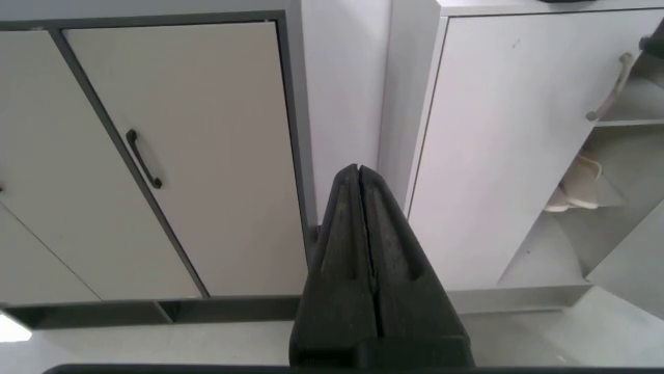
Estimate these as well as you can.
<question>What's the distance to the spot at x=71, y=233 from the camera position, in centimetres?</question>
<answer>57.6 cm from the camera.</answer>
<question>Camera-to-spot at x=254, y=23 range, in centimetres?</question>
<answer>It's about 35.3 cm away.</answer>
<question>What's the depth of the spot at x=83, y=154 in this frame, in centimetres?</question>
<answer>46.0 cm.</answer>
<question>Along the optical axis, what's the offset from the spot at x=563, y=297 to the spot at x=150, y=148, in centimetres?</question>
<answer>Just about -39.5 cm.</answer>
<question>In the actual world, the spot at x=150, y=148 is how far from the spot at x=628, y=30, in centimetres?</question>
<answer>It's about 58.8 cm.</answer>
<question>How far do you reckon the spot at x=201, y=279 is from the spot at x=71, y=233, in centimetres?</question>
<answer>They're about 24.5 cm apart.</answer>
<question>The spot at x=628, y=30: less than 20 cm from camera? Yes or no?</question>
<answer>no</answer>
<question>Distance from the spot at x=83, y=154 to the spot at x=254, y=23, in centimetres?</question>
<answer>About 30.7 cm.</answer>
